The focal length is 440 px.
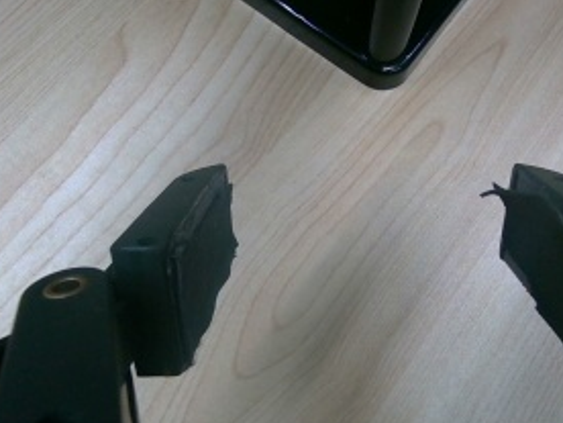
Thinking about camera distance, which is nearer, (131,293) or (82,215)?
(131,293)

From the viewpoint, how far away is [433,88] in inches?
7.14

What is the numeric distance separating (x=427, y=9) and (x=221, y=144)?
4.08 inches

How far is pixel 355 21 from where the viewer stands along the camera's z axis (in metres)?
0.179

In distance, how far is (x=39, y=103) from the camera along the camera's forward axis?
19.3 cm

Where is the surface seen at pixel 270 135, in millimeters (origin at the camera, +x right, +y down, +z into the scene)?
(-4, -31, 182)

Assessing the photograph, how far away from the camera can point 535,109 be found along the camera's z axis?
17.6cm

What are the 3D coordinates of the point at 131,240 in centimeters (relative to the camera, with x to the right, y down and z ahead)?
(-2.5, 0.5, 7.8)

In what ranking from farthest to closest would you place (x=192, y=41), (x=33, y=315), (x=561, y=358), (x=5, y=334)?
(x=192, y=41), (x=5, y=334), (x=561, y=358), (x=33, y=315)

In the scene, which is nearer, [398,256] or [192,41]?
[398,256]

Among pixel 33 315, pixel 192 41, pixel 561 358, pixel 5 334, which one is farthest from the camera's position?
pixel 192 41

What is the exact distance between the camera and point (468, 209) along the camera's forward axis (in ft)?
0.556

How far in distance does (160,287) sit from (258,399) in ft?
0.335

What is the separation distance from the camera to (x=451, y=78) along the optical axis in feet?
0.597

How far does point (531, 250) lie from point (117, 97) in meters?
0.167

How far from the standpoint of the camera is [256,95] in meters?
0.187

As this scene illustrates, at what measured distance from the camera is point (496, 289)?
0.162 metres

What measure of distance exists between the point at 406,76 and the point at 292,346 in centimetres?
11.8

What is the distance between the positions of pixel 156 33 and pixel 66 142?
0.193 ft

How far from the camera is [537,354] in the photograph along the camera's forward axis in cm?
15.6

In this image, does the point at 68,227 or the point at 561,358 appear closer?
the point at 561,358

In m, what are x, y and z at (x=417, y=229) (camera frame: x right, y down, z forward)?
(0.054, 0.007, 0.169)

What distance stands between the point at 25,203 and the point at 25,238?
0.045ft
